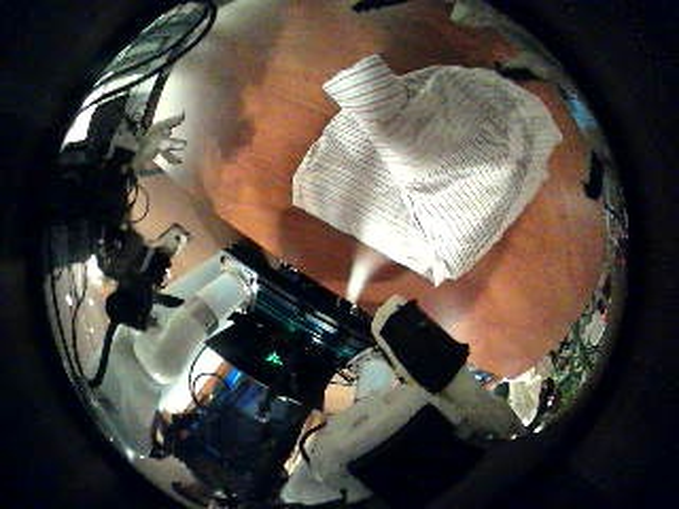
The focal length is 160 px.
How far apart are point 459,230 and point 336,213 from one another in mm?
132

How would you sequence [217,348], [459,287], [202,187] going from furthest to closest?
[217,348] → [202,187] → [459,287]

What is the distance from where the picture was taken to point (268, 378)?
1.073 feet

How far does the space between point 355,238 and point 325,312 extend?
9.24 inches

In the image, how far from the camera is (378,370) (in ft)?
1.09

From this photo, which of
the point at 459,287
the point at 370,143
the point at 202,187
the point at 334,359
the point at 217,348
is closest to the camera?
the point at 370,143

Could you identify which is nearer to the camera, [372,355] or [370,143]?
[370,143]

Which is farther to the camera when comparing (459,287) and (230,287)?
(230,287)

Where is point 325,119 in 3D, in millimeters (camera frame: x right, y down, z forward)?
(-10, -148, 149)

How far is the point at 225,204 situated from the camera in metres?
0.24

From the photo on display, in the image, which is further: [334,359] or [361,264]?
[334,359]

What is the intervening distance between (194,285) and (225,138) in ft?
3.16

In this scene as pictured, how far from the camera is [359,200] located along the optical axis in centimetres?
16.2

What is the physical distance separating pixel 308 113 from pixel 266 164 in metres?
0.09

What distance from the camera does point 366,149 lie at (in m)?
0.14

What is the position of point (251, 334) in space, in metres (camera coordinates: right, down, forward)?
(-0.276, 0.279, 0.458)

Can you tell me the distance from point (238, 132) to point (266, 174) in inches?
3.43

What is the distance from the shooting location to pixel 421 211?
0.484ft

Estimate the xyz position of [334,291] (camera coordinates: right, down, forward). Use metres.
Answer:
(0.000, 0.066, 0.251)

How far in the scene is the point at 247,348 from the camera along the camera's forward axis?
0.39 metres

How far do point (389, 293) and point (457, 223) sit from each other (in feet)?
0.44

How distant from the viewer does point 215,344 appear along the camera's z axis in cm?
32.4

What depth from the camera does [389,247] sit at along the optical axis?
0.602ft
